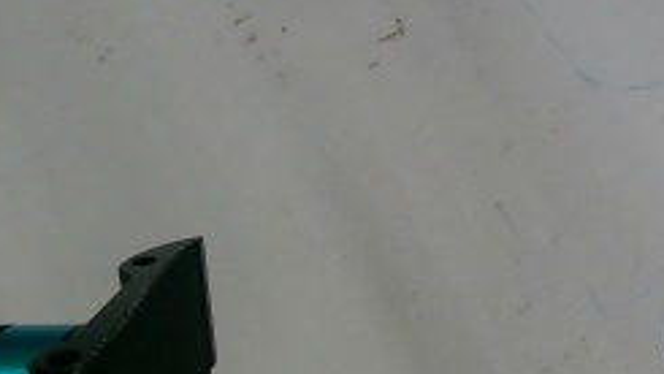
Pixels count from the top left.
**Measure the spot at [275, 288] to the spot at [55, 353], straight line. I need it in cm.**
18.8 cm

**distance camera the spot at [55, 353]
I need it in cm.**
6.8 cm

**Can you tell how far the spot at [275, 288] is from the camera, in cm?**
25.4 cm

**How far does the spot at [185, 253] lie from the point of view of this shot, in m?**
0.097 m

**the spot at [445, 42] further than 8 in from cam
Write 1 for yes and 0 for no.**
1

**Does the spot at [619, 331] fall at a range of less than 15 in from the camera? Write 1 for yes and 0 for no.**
1

